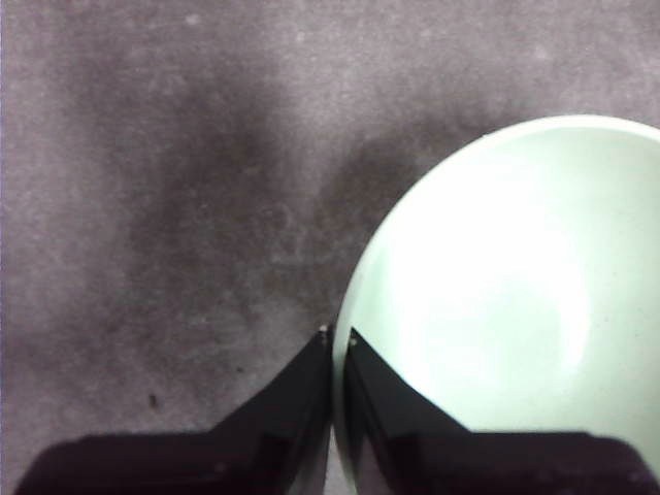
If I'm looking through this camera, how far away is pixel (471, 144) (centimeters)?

Maybe 11.7 cm.

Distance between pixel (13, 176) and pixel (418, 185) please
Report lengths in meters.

I get 0.138 m.

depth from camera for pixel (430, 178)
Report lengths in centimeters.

Roughly 11.6 cm.

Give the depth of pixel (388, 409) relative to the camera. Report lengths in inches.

Roughly 3.4 in.

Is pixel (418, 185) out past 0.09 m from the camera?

yes

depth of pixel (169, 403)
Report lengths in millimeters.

About 160 mm.

